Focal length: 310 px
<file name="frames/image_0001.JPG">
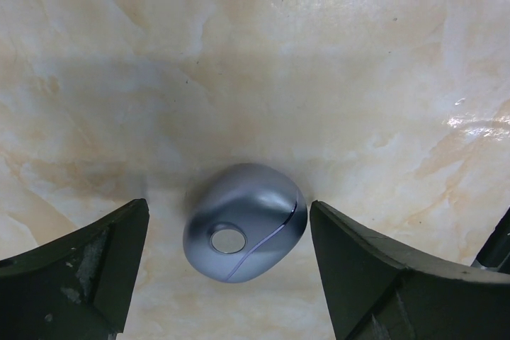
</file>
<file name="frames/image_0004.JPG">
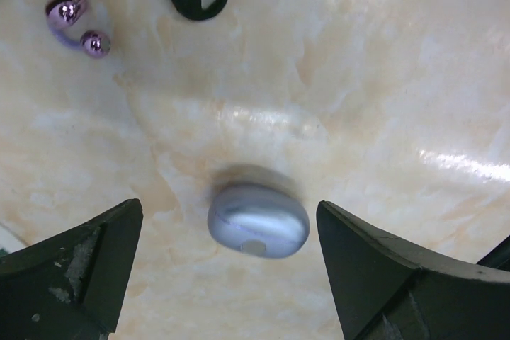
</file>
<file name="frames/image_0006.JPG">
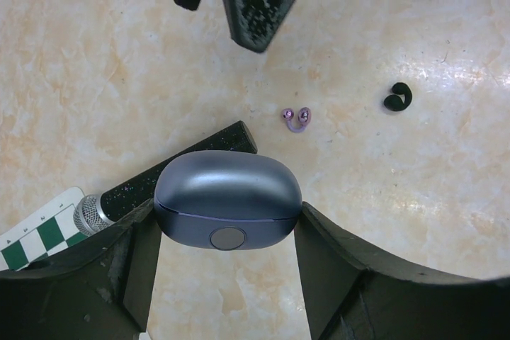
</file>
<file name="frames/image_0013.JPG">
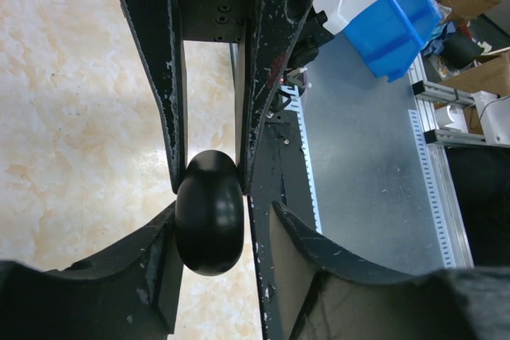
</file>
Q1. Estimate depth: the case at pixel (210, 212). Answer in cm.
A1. Approx. 10 cm

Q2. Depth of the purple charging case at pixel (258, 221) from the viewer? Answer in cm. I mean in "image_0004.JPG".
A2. Approx. 18 cm

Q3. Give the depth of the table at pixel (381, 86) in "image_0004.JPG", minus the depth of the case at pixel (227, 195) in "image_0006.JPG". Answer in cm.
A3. 4 cm

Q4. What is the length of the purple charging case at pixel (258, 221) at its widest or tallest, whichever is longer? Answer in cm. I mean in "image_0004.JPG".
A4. Approx. 6 cm

